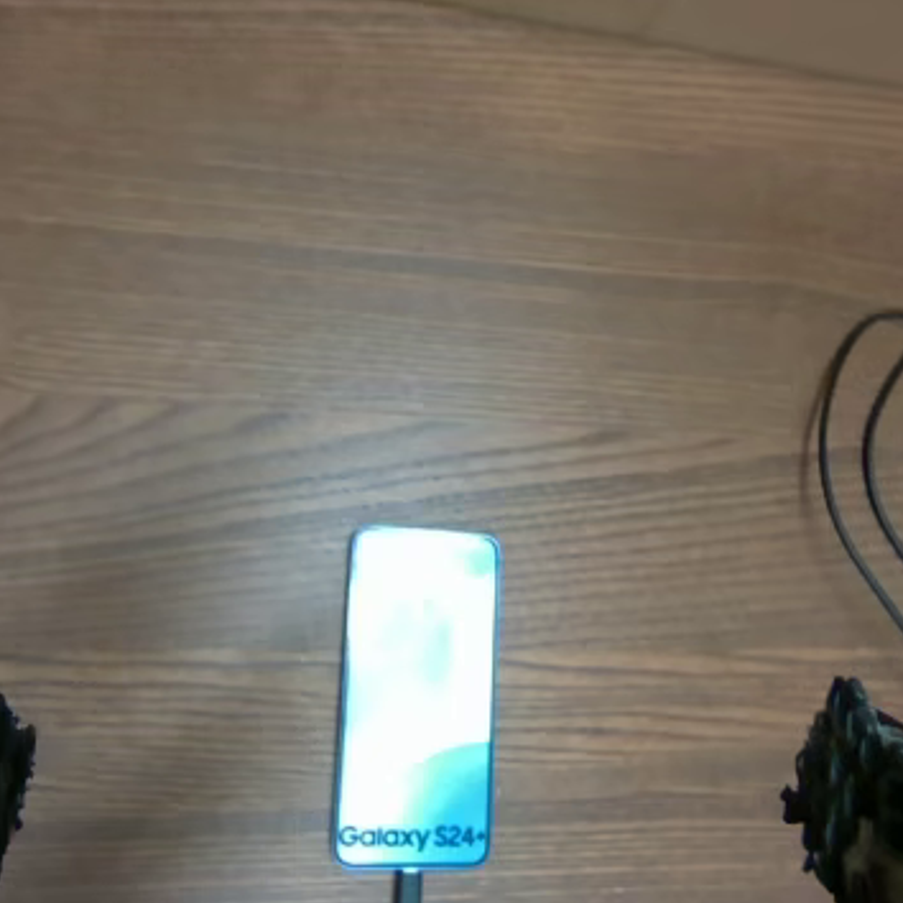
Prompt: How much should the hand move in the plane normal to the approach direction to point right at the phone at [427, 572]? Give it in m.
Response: 0.001 metres to the right / 0.167 metres down.

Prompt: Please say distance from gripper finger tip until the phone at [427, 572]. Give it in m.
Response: 0.323 metres.

